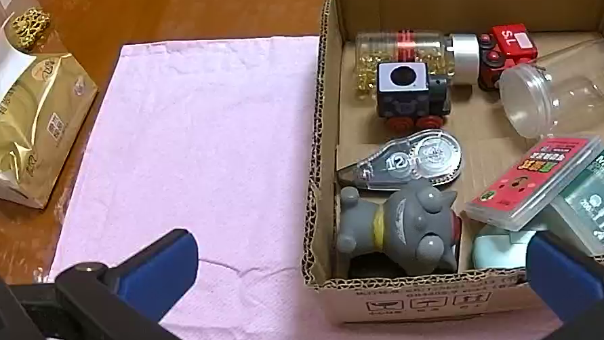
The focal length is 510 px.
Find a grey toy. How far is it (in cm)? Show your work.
Pixel: (415, 227)
Edge pixels: (338, 228), (460, 228)
Apparent size = 460 - 338 = 122 px
Actual size: about 7.0 cm
Distance = focal length * actual size / apparent size = 510 * 7.0 / 122 = 29.3 cm
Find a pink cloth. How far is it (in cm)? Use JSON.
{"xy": [200, 138], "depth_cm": 39.5}
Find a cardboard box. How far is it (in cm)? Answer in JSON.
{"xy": [562, 12], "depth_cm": 41.1}
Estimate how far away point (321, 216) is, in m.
0.277
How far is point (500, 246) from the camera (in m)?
0.289
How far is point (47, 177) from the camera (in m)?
0.361
